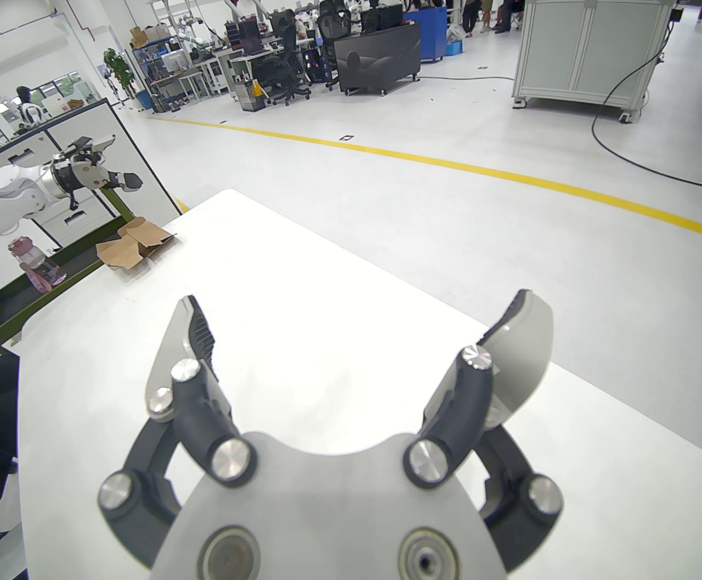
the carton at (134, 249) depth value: 541 millimetres.
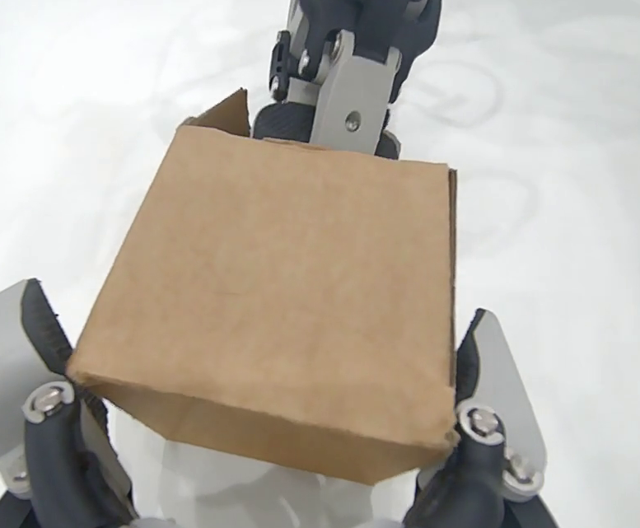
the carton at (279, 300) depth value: 87 millimetres.
